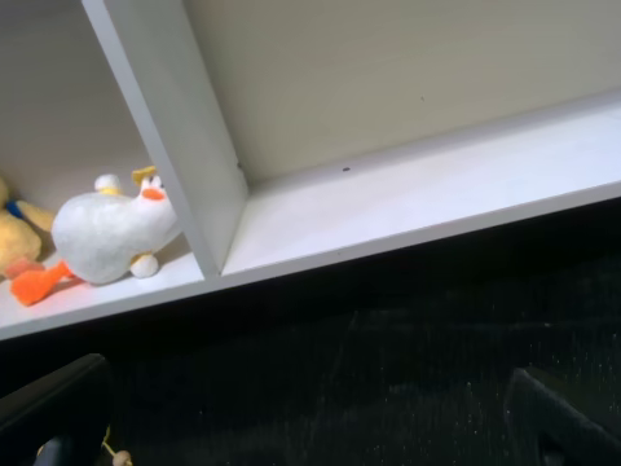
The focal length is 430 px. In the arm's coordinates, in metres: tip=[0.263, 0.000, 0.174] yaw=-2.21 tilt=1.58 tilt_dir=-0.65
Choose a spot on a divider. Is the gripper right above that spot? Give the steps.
Divider: pixel (142, 26)
Going straight down, the gripper lands: below the image
Error right in the image ≈ -0.100 m
Error up in the image ≈ 0.250 m
Image right, in the arm's axes = (cos(yaw), sin(yaw)) = (cos(-2.21), sin(-2.21)) = (-0.597, -0.803)
Image up, in the arm's axes = (-sin(yaw), cos(yaw)) = (0.803, -0.597)
Move = error right × image right + error up × image up = -0.100 × (-0.597, -0.803) + 0.250 × (0.803, -0.597) = (0.260, -0.069) m
Target = tip + move = (0.263, 0.000) + (0.260, -0.069) = (0.523, -0.069) m
Length of the move = √(0.260² + (-0.069)²) = 0.269 m
Lined up (within 0.02 m)? 0.269 ≥ 0.02, so no
